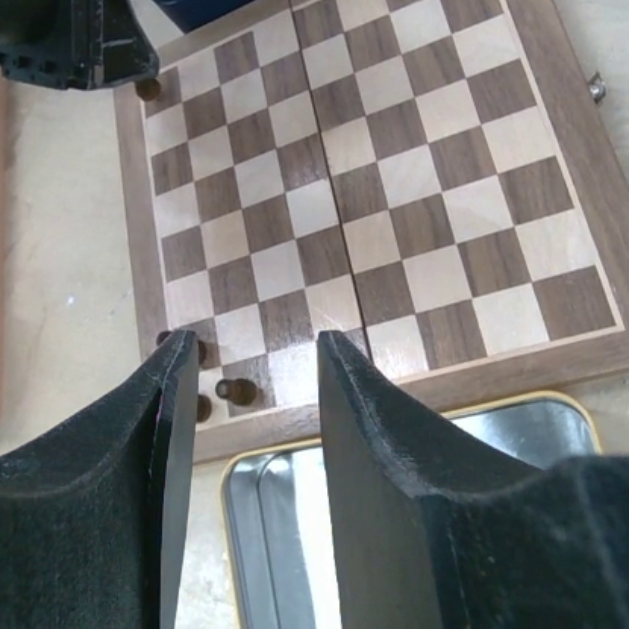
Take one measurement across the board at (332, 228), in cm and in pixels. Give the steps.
Physical size ~ 28.5 cm
Edges: (137, 307), (600, 120)
Apparent size = sqrt((600 - 137)**2 + (307 - 120)**2) = 499 px
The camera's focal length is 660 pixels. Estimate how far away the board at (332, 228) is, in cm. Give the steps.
Distance from the camera = focal length * physical size / apparent size = 660 * 28.5 / 499 = 37.7 cm
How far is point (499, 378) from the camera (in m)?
0.321
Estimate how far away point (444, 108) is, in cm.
36.8
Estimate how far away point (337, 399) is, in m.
0.109
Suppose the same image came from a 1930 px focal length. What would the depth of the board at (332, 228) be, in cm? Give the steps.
Distance from the camera = focal length * physical size / apparent size = 1930 * 28.5 / 499 = 110.2 cm
